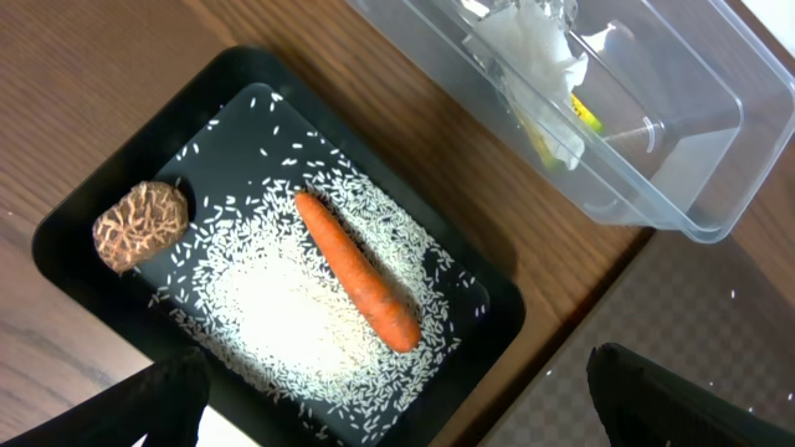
To fit around the carrot, the fingers should spread 0.02 metres.
The estimate for the length of the carrot is 0.14 metres.
The distance from the carrot located at (381, 308) to the black tray located at (112, 296) is 0.18 metres.
From where the picture was taken, the carrot is about 0.28 metres away.
